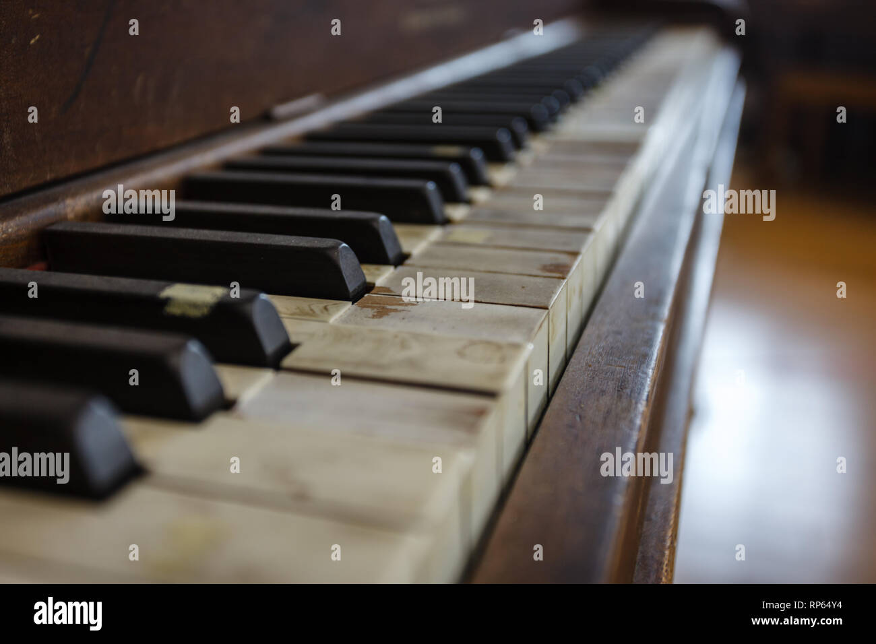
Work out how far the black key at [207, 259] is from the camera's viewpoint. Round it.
Close to 33 centimeters.
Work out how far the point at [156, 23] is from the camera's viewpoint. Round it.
Close to 39 centimeters.
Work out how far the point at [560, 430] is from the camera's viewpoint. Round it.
Close to 28 centimeters.
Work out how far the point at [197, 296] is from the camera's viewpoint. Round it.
Close to 29 centimeters.
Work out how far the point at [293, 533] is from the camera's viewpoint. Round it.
Close to 23 centimeters.
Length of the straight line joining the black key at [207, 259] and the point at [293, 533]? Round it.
Close to 12 centimeters.
